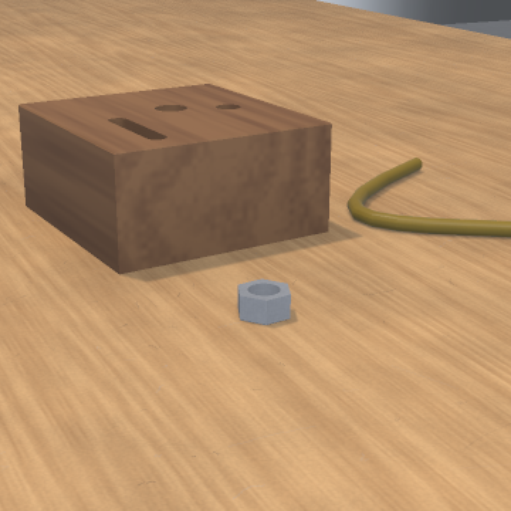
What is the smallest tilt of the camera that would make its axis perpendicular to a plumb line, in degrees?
20°
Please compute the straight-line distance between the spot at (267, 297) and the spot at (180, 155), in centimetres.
5.6 centimetres
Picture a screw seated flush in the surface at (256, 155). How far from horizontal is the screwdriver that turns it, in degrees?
0°
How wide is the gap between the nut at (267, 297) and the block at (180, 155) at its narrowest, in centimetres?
3.8 centimetres
